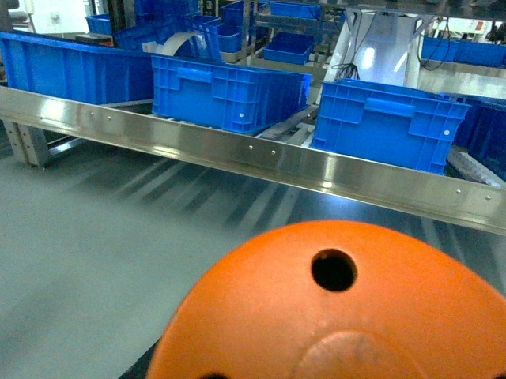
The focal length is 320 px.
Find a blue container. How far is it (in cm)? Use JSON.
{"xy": [403, 126], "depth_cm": 71.0}
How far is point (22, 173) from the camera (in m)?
1.26
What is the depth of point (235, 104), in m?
0.83
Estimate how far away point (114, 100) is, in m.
0.95
